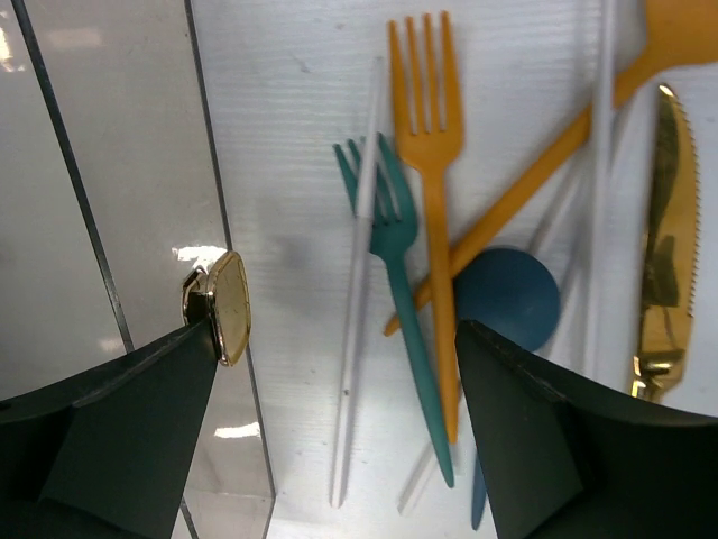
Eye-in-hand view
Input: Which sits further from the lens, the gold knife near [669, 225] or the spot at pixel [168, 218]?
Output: The spot at pixel [168, 218].
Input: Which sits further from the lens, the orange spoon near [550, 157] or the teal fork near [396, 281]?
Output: The teal fork.
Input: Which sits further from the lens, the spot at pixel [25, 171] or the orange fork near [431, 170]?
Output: The spot at pixel [25, 171].
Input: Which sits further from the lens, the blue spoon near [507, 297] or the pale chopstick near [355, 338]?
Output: The pale chopstick.
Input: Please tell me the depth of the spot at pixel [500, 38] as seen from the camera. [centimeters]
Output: 13 cm.
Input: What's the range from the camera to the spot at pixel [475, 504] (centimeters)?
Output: 24 cm.
